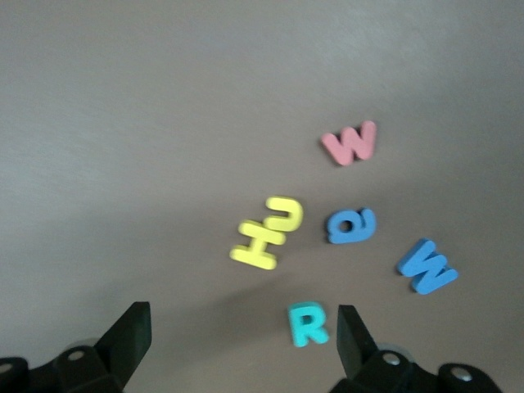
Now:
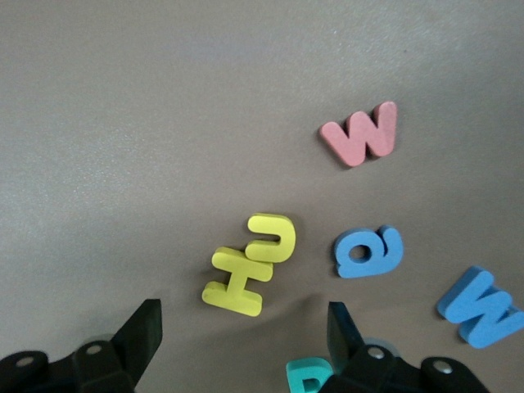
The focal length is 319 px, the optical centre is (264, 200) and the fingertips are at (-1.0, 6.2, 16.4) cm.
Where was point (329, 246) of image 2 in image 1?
[324, 221]
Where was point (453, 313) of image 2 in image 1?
[408, 270]
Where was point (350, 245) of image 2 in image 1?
[339, 220]
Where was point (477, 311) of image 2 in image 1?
[423, 269]
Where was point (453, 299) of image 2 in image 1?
[407, 260]
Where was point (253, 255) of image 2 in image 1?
[269, 226]
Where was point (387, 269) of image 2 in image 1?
[364, 238]
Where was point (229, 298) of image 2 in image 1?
[251, 256]
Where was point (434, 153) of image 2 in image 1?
[399, 158]
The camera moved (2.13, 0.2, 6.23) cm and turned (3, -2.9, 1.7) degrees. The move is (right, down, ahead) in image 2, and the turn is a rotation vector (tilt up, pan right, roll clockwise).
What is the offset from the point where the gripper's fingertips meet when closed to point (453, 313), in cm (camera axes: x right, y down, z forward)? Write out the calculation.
Same point in image 1: (408, 270)
Lens distortion: small
Corrected for the turn = (408, 270) rotated by (-3, 2.9, -1.7) degrees = (432, 285)
Disparity in y = 285 - 313 = -28 px
Pixels from centre = 285 - 200 = 85 px
Depth = (focal length · move down - pixels from centre · move ahead) / disparity = (319 · 0.2 - 85 · 6.23) / (-28) = (63.8 - 529.55) / (-28) = -465.75 / (-28) = 16.6 cm
Right of the camera ≈ 10.0 cm
Down from the camera ≈ 6.0 cm
Offset = (right, down, depth) - fingertips = (10.0, 6.0, 16.6) - (-1.0, 6.2, 16.4) = (11.0, -0.2, 0.2) cm
If I closed now, would that point be between the fingertips? no
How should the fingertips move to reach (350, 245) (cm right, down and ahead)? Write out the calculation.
Same point in image 1: (339, 220)
Lens distortion: small
Corrected for the turn = (339, 220) rotated by (-3, 2.9, -1.7) degrees = (357, 235)
Disparity in y = 235 - 245 = -10 px
Pixels from centre = 235 - 200 = 35 px
Depth = (focal length · move down - pixels from centre · move ahead) / disparity = (319 · 0.2 - 35 · 6.23) / (-10) = (63.8 - 218.05) / (-10) = -154.25 / (-10) = 15.4 cm
Right of the camera = (x - centre x) · depth / focal length = (350 - 264) · 15.4 / 319 = 4.2 cm
Down from the camera = (y - centre y) · depth / focal length = (245 - 200) · 15.4 / 319 = 2.2 cm
Offset = (right, down, depth) - fingertips = (4.2, 2.2, 15.4) - (-1.0, 6.2, 16.4) = (5.2, -4.0, -1.0) cm
If I closed now, would that point be between the fingertips? no
